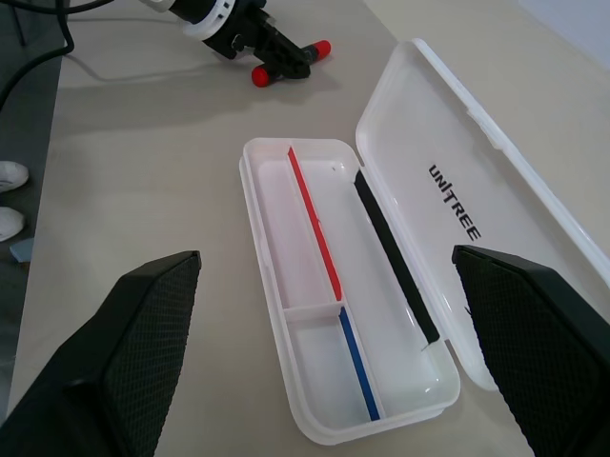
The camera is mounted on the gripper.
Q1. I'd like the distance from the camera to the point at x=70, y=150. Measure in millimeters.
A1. 267 millimeters

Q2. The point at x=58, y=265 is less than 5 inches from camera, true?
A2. no

